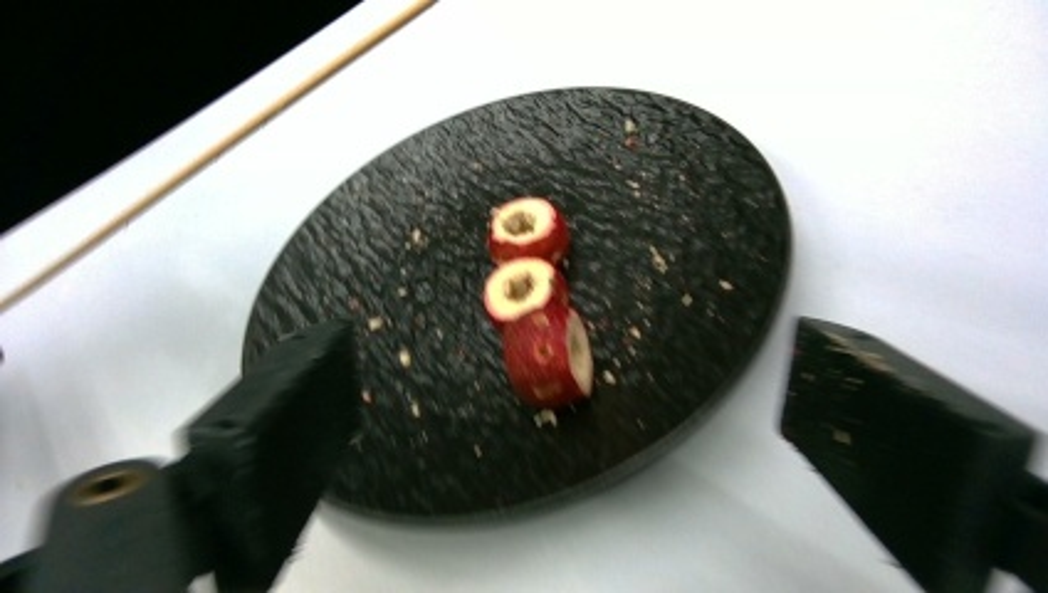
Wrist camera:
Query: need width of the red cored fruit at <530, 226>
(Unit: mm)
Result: About 28 mm.
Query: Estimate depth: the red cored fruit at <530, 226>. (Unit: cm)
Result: About 20.3 cm.
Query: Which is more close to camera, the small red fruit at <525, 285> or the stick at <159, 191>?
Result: The small red fruit.
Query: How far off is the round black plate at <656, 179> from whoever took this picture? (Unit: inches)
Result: About 8.4 in.
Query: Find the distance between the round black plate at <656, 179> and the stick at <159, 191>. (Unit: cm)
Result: About 36.5 cm.
